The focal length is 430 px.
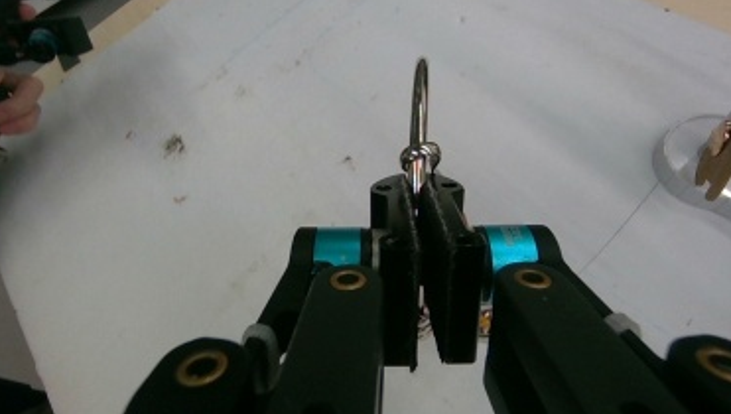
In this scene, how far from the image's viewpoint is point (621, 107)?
284 mm

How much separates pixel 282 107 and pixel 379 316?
31.5 centimetres

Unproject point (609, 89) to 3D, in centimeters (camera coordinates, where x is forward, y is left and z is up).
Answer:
(29.2, -16.9, 8.1)

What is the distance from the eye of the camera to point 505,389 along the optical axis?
0.236 ft

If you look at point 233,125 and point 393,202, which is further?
point 233,125

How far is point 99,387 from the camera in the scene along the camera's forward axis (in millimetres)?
285

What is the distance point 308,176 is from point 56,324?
0.212m

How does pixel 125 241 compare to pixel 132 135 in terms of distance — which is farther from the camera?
pixel 132 135

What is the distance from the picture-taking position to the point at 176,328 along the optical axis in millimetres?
290

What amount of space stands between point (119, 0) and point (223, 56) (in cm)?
148.6

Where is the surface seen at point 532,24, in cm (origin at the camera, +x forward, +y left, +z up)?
(33.1, -13.2, 14.4)

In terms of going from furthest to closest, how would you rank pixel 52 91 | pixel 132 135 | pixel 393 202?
pixel 52 91
pixel 132 135
pixel 393 202

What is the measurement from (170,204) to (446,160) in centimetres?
21.5

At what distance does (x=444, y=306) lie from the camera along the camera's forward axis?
0.280 feet

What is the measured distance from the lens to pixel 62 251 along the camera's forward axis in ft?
1.115

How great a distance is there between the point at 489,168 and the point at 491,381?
8.91 inches

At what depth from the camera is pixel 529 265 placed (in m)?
0.074

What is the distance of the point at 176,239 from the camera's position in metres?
0.320

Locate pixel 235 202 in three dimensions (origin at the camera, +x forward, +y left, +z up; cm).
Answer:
(32.3, 9.8, 0.4)

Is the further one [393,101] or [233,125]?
[233,125]

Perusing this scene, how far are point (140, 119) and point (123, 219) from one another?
0.101 metres

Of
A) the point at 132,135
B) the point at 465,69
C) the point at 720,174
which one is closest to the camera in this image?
the point at 720,174

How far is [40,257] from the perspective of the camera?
0.342 meters
